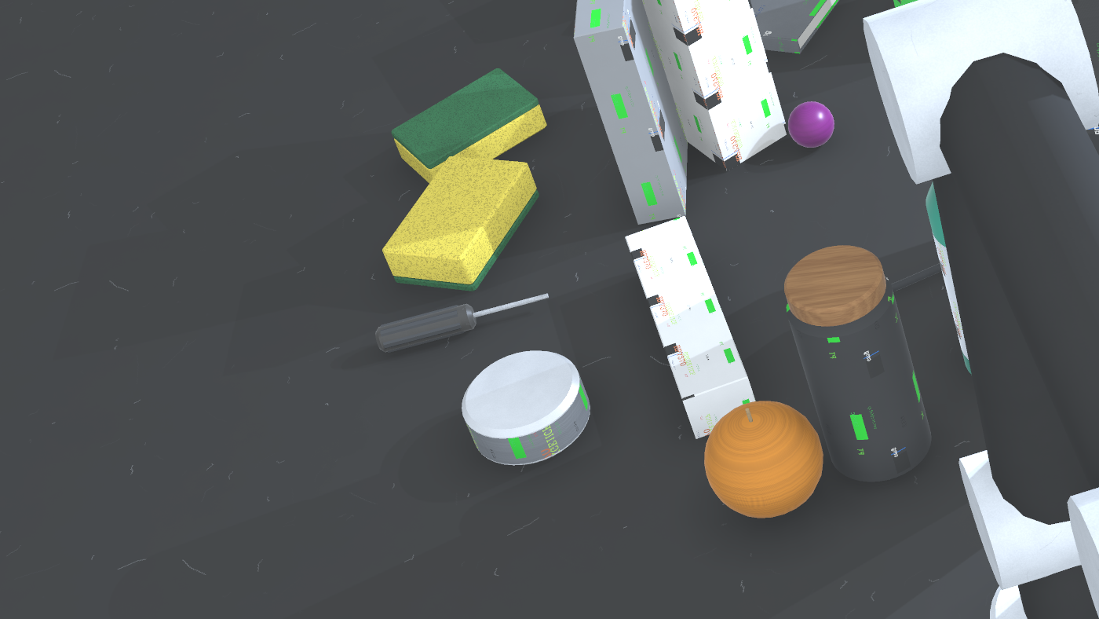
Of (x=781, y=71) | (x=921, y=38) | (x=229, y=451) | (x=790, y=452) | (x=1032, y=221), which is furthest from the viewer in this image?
(x=781, y=71)

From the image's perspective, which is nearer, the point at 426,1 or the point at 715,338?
the point at 715,338

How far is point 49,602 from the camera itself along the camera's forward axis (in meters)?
1.720

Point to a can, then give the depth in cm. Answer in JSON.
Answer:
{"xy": [526, 408], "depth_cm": 167.4}

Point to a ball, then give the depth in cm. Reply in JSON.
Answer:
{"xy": [811, 124], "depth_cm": 183.1}

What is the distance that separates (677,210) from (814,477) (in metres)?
0.344

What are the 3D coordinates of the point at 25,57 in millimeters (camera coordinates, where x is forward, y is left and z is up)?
(2305, 492, 236)

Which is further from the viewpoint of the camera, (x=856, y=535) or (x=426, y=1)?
(x=426, y=1)

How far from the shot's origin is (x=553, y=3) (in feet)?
6.923

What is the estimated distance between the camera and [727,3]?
178.9cm

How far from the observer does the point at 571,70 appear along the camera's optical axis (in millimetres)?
2026

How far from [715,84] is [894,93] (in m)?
0.784

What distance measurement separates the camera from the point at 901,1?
1913 millimetres

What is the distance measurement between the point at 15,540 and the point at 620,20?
576 millimetres

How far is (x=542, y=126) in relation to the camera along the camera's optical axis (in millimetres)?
1971

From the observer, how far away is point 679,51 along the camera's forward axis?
71.30 inches

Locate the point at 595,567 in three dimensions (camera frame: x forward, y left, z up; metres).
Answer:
(1.592, -0.030, -0.167)

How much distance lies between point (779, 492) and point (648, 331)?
9.68 inches

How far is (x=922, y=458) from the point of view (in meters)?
1.570
